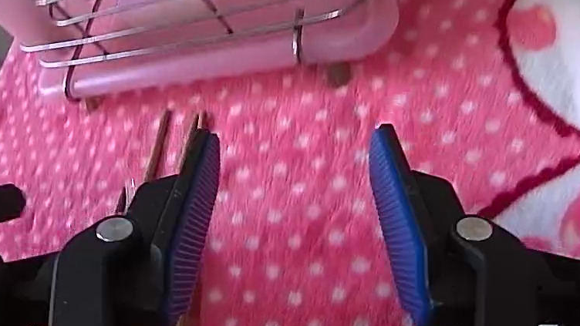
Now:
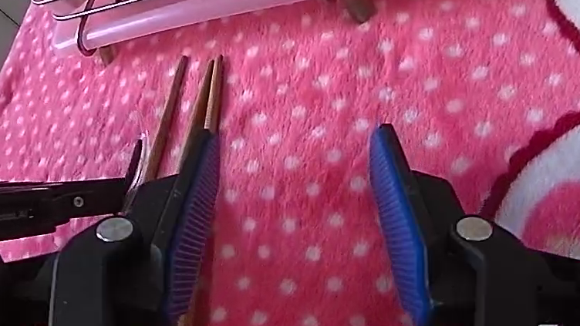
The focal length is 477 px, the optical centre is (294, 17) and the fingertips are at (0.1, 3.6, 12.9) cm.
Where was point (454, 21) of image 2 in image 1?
[426, 88]
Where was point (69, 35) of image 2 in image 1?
[56, 82]
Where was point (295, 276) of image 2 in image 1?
[278, 318]
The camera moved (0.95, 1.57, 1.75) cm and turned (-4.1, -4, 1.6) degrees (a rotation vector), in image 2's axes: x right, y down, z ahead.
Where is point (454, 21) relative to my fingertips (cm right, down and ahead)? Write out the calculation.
Same point in image 1: (426, 88)
Lens distortion: too large to triangulate
Estimated depth ≈ 21.6 cm
Right of the camera ≈ 7.6 cm
Down from the camera ≈ 0.2 cm
From the fingertips = (right, down, depth) − fingertips = (7.6, 0.2, 21.6) − (0.1, 3.6, 12.9) = (7.5, -3.4, 8.7) cm
Between the fingers? no
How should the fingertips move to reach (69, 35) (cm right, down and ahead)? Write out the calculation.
Same point in image 1: (56, 82)
Lens distortion: too large to triangulate
Estimated depth ≈ 30.9 cm
Right of the camera ≈ -15.8 cm
Down from the camera ≈ 1.2 cm
From the fingertips = (right, down, depth) − fingertips = (-15.8, 1.2, 30.9) − (0.1, 3.6, 12.9) = (-15.9, -2.4, 18.0) cm
Between the fingers? no
